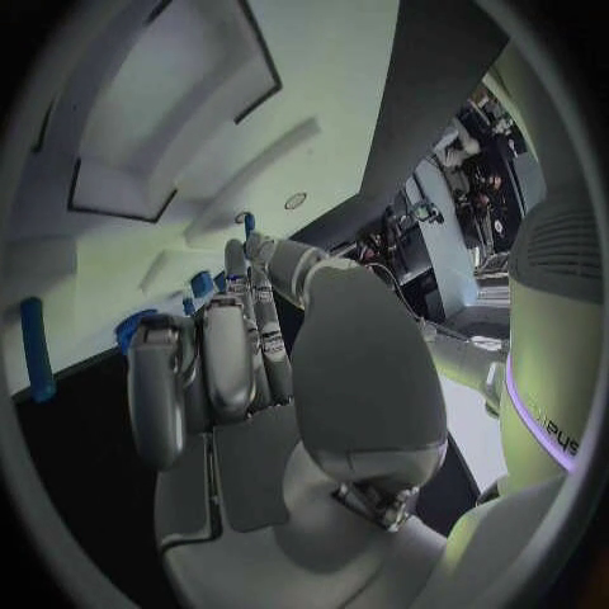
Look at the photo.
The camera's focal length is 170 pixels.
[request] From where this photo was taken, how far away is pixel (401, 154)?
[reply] 16.8 cm.
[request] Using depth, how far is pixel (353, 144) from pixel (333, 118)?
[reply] 4.2 cm.
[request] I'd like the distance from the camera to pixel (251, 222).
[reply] 12.2 cm.
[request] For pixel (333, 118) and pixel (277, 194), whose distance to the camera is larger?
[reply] Pixel (277, 194).
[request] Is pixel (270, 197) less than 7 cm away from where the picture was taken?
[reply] No.
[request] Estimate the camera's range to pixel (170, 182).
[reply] 4.7 cm.
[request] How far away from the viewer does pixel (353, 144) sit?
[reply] 11.4 cm.
